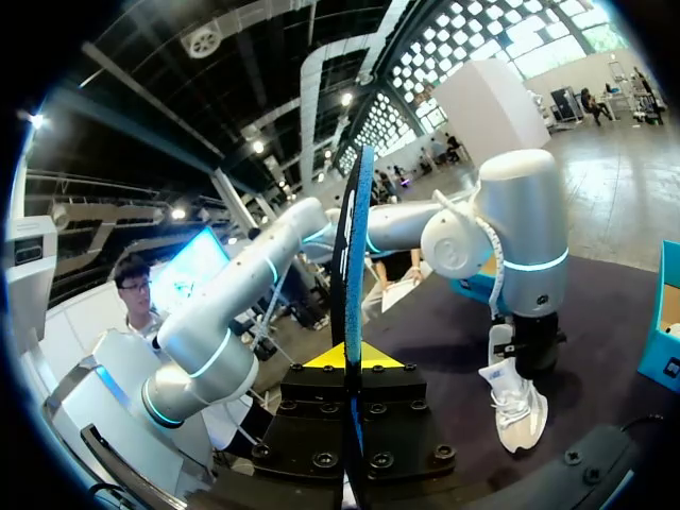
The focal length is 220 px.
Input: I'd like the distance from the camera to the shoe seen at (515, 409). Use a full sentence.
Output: The shoe seen at (515, 409) is at a depth of 0.26 m.
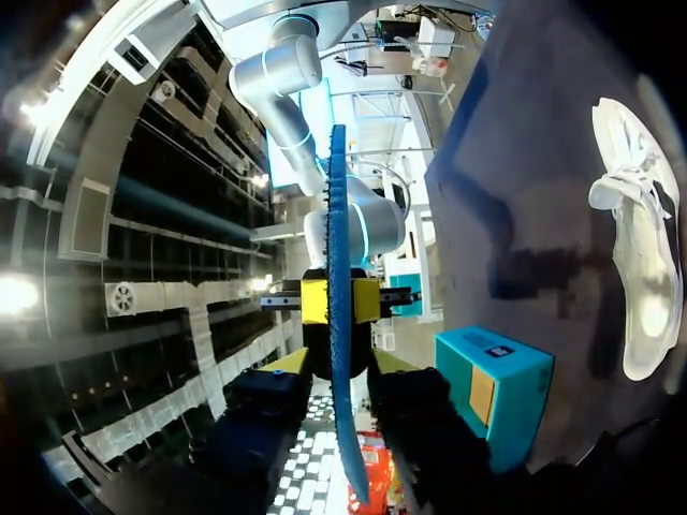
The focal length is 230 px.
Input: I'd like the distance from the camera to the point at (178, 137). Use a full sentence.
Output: The point at (178, 137) is at a depth of 3.44 m.
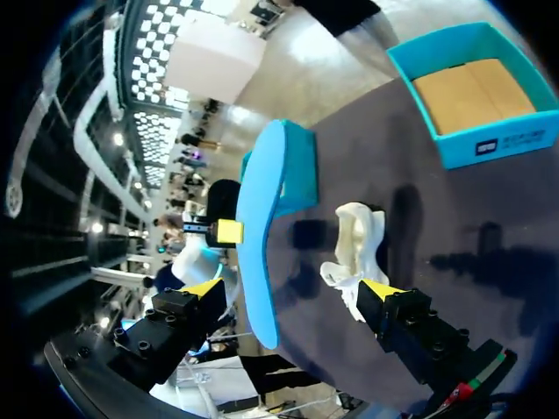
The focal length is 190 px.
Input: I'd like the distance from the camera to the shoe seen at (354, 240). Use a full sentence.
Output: The shoe seen at (354, 240) is at a depth of 0.44 m.
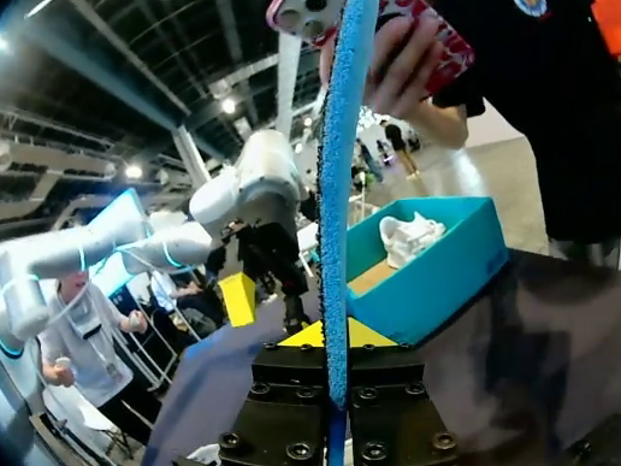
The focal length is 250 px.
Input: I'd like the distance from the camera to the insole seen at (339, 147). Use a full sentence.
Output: The insole seen at (339, 147) is at a depth of 0.05 m.
